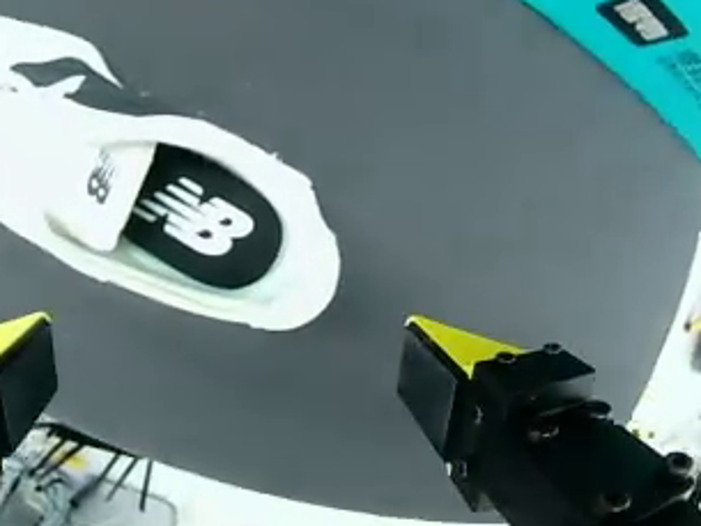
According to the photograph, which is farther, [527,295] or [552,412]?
[527,295]

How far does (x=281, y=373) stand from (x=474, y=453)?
24.3 cm

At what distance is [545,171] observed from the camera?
351 mm

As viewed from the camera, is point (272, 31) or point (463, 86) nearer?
point (272, 31)

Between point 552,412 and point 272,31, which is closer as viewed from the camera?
point 552,412

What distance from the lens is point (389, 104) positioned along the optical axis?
30.2 cm

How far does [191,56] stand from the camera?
0.847 feet

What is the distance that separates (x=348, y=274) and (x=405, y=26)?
16.7cm

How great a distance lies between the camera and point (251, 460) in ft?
1.074

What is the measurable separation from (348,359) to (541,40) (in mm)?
275

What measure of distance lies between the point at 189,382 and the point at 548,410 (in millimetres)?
265

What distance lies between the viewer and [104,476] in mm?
911

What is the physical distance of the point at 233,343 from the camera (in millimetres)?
303

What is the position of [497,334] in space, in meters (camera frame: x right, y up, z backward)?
(0.115, -0.058, -0.366)

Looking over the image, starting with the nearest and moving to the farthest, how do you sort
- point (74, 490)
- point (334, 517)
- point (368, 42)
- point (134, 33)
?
point (134, 33) < point (368, 42) < point (74, 490) < point (334, 517)

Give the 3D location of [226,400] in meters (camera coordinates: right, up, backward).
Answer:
(-0.078, -0.095, -0.311)

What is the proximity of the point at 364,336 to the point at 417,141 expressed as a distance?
0.437 ft

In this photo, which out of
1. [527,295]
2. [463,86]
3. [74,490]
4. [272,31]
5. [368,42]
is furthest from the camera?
[74,490]

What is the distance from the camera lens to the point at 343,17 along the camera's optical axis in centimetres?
28.1

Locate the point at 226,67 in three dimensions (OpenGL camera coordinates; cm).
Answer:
(-7.2, 11.6, -26.6)

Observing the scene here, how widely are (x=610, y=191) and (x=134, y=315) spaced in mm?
382

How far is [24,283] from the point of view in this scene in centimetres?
25.5

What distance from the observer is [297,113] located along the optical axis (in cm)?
28.5
